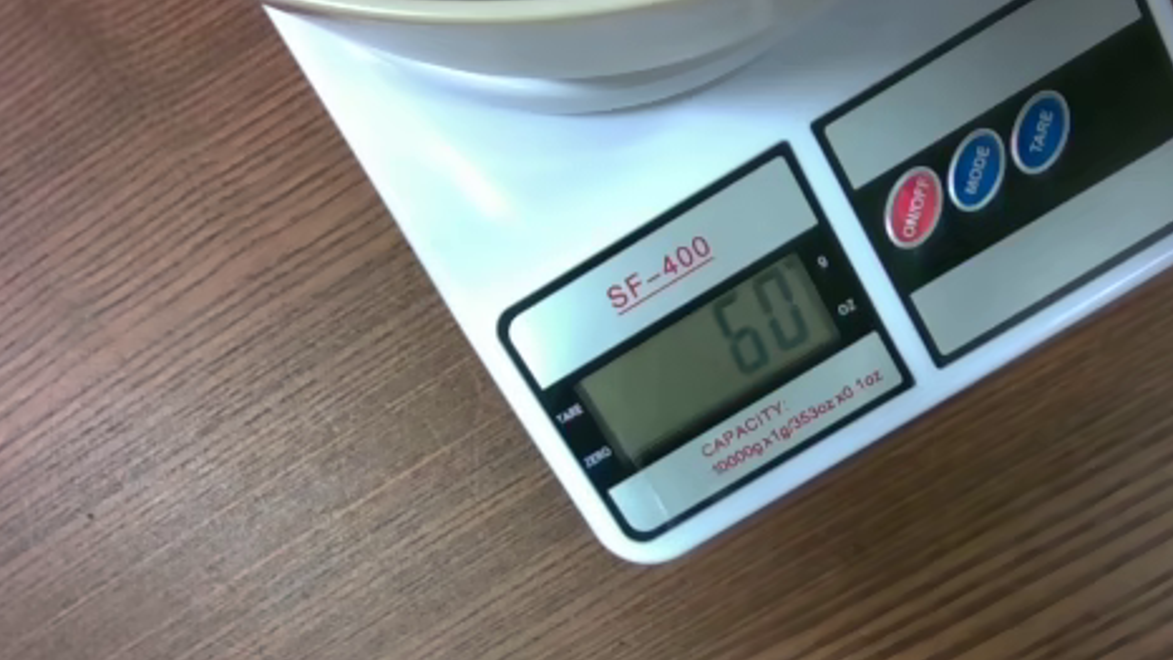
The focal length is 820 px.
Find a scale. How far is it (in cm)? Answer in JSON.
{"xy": [751, 260], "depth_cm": 16.1}
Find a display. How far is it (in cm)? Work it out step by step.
Pixel: (761, 326)
Edge pixels: (604, 425), (816, 293)
Span in the image = sqrt((816 - 604)^2 + (425 - 293)^2) = 250 px
Physical span: about 5.0 cm
Depth = focal length * physical span / span in the image = 820 * 5.0 / 250 = 16.4 cm
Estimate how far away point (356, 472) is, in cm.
18.6
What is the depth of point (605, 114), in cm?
15.6
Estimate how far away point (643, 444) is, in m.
0.167
